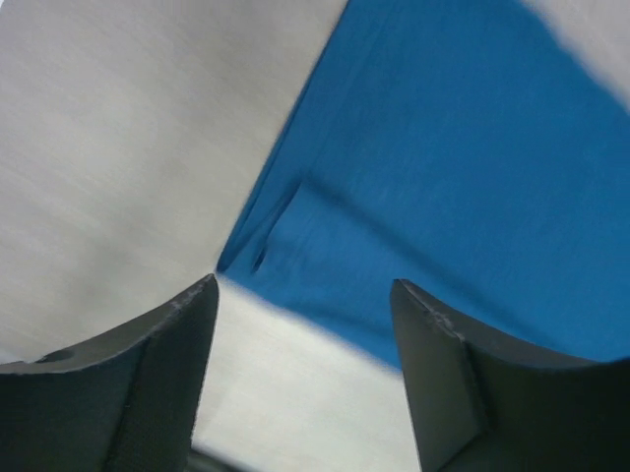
Question: Work out how far the blue cloth located at (449, 156) is from the camera's viewpoint. Roughly is fine.
Answer: 273mm.

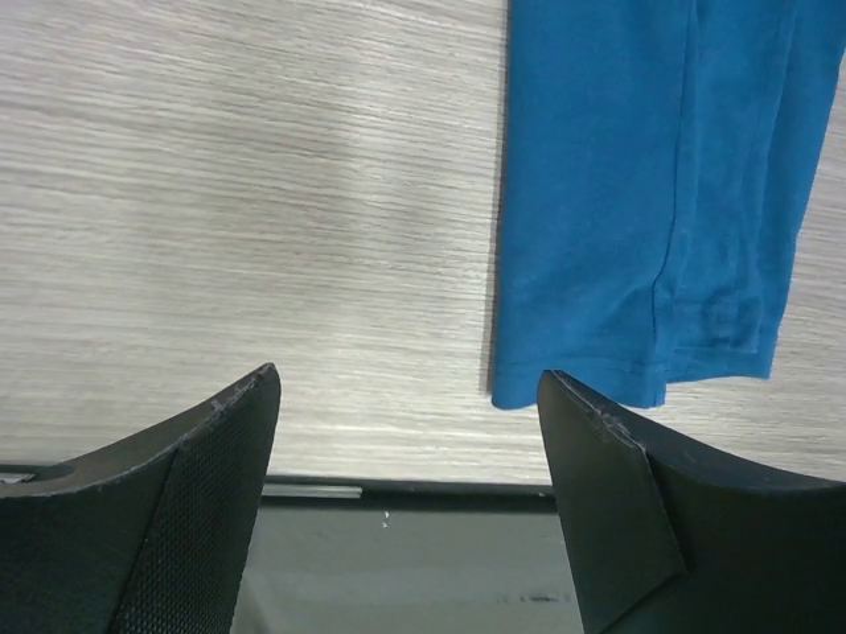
Question: Work out how far the blue cloth located at (668, 119) is from the camera's viewpoint. Roughly is fine.
Answer: 245mm.

